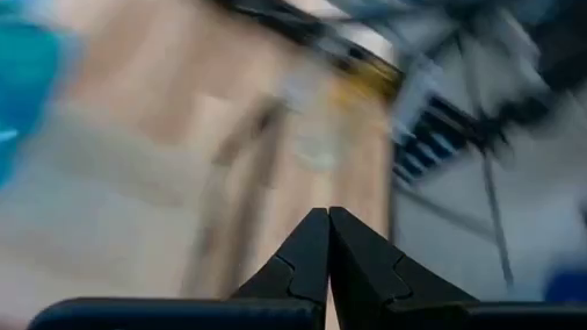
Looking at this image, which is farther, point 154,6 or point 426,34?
point 426,34

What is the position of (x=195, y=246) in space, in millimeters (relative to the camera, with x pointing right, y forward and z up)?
(-96, 370, -80)

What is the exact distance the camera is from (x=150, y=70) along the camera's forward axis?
49.0cm

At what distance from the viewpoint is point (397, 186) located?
0.631m

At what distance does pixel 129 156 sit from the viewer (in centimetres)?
37.7

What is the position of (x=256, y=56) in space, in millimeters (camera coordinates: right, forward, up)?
(-59, 604, 175)

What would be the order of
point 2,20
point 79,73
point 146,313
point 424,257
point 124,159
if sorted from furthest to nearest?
point 424,257 → point 79,73 → point 124,159 → point 2,20 → point 146,313

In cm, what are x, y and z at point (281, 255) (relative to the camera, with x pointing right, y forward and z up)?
(-0.2, 7.4, -1.8)

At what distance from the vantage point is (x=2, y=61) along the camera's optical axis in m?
0.264

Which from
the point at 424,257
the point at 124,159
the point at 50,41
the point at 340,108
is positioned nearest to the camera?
the point at 50,41

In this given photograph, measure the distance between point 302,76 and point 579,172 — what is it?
97.71 inches

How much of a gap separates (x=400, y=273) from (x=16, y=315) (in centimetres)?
32.6

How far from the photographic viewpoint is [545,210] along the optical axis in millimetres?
2426

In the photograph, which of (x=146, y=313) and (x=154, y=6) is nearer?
(x=146, y=313)

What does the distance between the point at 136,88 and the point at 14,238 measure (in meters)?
0.229

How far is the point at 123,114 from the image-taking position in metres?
0.443

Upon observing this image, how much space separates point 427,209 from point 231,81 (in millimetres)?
1746

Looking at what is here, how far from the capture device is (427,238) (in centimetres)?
193.8

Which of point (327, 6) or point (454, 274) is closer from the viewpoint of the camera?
point (327, 6)

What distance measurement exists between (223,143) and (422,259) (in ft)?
5.325

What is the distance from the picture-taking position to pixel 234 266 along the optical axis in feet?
1.405

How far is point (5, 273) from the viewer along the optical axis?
288 millimetres

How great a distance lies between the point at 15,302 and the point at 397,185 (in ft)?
1.719
